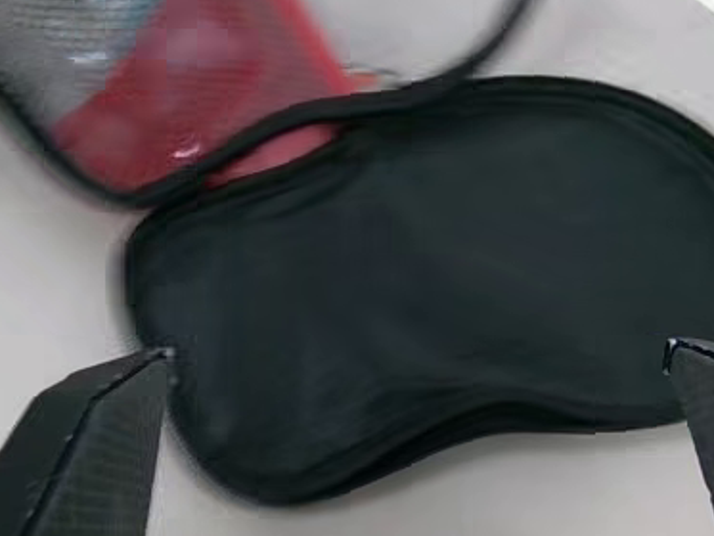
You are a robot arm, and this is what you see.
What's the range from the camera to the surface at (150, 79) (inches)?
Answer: 10.6 inches.
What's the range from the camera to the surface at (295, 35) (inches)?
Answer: 11.1 inches.
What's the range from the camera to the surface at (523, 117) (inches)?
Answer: 12.4 inches.
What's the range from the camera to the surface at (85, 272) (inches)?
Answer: 9.7 inches.
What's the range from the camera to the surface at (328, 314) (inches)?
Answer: 9.8 inches.
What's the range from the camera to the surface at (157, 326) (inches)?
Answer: 9.4 inches.
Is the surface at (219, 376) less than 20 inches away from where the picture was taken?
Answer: Yes.
